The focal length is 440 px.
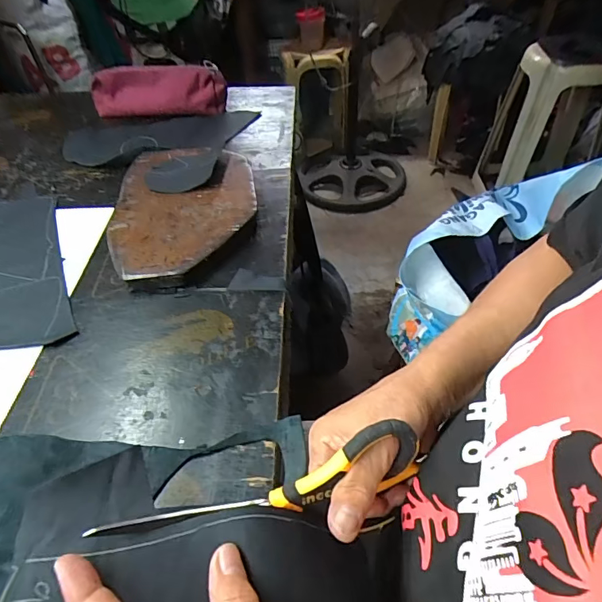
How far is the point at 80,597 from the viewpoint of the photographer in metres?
0.196

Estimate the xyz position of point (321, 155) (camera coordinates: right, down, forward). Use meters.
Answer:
(0.093, -0.659, 1.983)

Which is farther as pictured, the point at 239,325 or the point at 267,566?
the point at 239,325

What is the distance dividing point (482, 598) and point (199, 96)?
78.2 cm

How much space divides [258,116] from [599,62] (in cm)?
109.4

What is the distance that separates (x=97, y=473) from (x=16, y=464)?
0.425 ft

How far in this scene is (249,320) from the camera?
1.423 feet

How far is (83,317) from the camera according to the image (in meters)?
0.445

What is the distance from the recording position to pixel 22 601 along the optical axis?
0.666 feet

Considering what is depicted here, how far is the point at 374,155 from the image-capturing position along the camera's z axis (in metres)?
1.917

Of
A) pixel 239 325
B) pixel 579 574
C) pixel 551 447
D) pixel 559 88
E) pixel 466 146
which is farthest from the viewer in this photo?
pixel 466 146

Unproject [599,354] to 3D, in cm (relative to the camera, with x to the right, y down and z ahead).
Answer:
(12.1, 2.2, 17.7)

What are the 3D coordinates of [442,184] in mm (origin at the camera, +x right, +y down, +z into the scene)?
(594, -488, 1830)

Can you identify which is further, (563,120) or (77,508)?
(563,120)

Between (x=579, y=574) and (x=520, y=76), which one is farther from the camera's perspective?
(x=520, y=76)

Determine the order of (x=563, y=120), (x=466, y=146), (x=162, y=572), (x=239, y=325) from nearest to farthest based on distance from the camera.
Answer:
(x=162, y=572) < (x=239, y=325) < (x=563, y=120) < (x=466, y=146)

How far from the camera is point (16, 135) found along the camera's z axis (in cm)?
75.6

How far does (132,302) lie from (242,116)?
45.5cm

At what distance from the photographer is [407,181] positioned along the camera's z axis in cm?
183.6

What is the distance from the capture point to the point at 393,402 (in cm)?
27.8

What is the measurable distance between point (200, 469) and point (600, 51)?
1.585 meters

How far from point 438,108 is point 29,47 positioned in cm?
168.1

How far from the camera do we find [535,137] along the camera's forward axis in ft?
4.896
